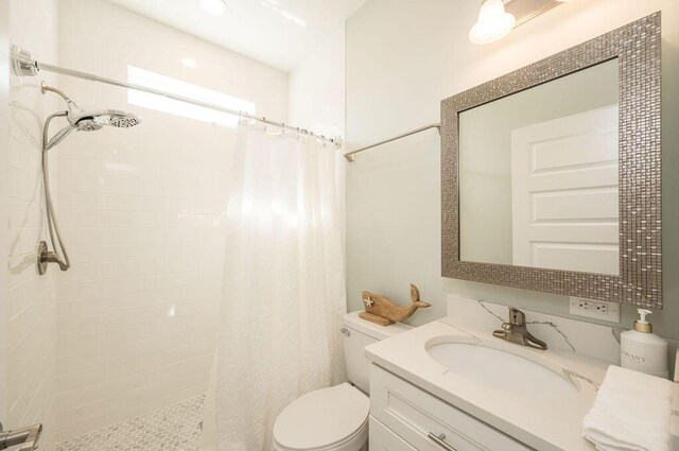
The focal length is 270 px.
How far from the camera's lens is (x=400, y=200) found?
5.07 ft

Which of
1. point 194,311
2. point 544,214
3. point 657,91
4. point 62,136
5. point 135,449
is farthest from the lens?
point 194,311

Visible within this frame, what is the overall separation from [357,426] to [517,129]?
4.53 feet

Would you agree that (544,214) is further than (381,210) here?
No

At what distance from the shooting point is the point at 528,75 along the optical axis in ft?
3.37

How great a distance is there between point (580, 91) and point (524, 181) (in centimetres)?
33

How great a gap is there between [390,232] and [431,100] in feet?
2.43

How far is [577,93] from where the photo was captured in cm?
93

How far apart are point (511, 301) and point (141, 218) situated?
2.19 meters

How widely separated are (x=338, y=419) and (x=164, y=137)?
2059mm

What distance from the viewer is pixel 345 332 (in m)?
1.57

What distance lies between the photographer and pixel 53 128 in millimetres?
1521

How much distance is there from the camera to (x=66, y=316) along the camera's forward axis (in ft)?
5.27

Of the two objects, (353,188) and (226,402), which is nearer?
(226,402)

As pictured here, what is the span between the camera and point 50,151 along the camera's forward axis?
4.86ft

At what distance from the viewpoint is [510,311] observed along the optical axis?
3.38 ft

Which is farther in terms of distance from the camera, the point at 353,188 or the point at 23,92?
the point at 353,188

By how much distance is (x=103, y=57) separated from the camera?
5.65 ft

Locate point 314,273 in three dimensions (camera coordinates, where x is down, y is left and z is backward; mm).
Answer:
(284, 148, -1608)

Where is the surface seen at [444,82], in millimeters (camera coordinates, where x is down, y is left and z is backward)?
(-710, -518, -1342)

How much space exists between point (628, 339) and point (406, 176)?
1049 millimetres

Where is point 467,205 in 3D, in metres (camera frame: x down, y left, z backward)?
(-0.09, -0.58, -1.22)

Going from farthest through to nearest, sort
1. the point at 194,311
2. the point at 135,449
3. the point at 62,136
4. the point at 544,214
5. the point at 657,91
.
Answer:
the point at 194,311 > the point at 135,449 > the point at 62,136 > the point at 544,214 > the point at 657,91
